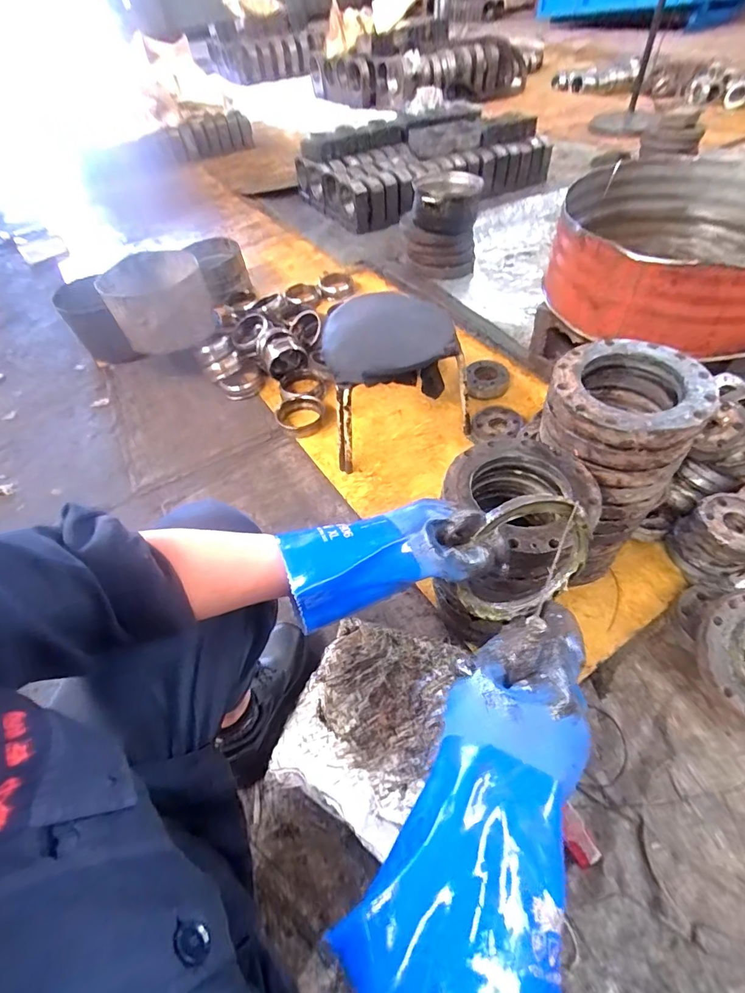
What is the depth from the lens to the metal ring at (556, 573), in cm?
47.1
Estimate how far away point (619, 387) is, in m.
0.591
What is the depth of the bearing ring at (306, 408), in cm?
124.4
